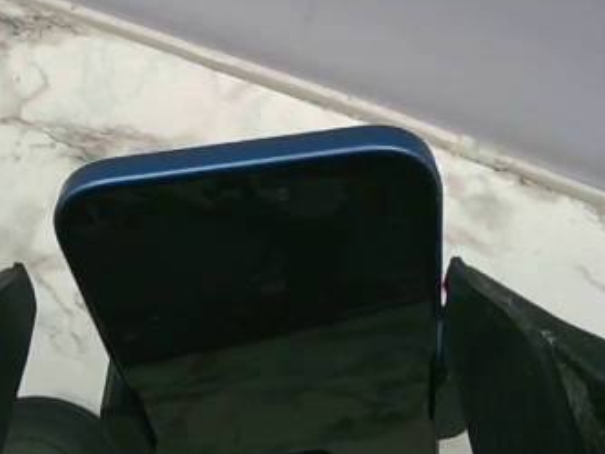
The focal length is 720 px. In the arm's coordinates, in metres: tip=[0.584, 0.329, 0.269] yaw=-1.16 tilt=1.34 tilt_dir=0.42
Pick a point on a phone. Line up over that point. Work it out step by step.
Phone: pixel (257, 278)
Where the gripper would land: (236, 284)
Offset right in the picture ≈ 0.005 m
Offset up in the picture ≈ -0.003 m
Picture right, in the arm's axes = (cos(yaw), sin(yaw)) = (cos(-1.16), sin(-1.16)) = (0.399, -0.917)
Picture up, in the arm's axes = (-sin(yaw), cos(yaw)) = (0.917, 0.399)
Move = offset right · picture right + offset up · picture up = 0.005 · (0.399, -0.917) + (-0.003) · (0.917, 0.399) = (-0.001, -0.006) m
Target = tip + move = (0.584, 0.329) + (-0.001, -0.006) = (0.583, 0.323) m
Distance to move = √((-0.001)² + (-0.006)²) = 0.006 m
Lined up before moving (within 0.02 m)? 0.006 < 0.02, so yes
